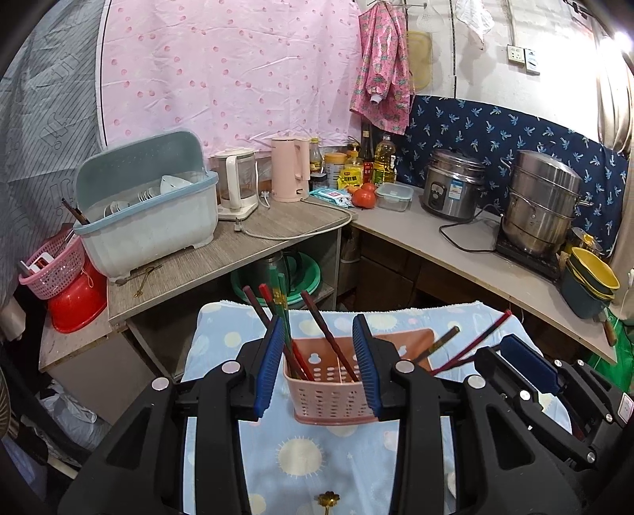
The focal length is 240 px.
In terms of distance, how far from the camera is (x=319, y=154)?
3.524ft

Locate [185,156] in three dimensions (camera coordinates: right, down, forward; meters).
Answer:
(-0.396, -0.303, 0.609)

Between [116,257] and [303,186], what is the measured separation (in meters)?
0.689

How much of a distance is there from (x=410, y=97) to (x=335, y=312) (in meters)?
1.148

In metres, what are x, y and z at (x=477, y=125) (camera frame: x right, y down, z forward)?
(0.728, -0.600, 0.817)

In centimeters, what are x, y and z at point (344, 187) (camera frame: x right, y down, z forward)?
(11.7, -30.0, 101.7)

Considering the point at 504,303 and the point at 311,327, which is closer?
the point at 311,327

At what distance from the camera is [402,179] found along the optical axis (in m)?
1.318

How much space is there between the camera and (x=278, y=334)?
107 mm

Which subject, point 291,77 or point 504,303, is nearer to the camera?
point 504,303

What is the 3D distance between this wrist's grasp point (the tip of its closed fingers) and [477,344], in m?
0.186

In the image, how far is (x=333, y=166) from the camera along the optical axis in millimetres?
1029

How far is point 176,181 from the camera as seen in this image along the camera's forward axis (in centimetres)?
60.1

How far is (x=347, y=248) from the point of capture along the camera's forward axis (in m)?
1.022

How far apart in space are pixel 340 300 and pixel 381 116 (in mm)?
983

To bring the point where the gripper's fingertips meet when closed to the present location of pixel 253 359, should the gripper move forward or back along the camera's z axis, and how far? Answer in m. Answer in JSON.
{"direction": "back", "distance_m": 0.046}

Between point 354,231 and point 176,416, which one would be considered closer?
point 176,416

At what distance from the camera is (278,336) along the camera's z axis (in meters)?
0.106

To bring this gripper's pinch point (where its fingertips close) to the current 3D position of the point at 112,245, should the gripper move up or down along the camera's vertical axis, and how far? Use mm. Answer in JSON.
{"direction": "up", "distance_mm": 63}

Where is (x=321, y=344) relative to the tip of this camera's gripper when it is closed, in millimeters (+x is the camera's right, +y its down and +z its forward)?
(5, 72, 156)

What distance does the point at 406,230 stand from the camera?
0.794m

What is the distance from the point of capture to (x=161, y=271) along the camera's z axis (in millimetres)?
520

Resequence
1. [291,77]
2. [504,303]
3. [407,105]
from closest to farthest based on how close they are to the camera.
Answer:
[504,303]
[291,77]
[407,105]

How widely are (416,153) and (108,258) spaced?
1380mm

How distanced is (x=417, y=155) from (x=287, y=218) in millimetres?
844

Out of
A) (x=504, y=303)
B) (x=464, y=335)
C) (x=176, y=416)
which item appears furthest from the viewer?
(x=504, y=303)

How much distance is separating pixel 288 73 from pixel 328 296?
973 mm
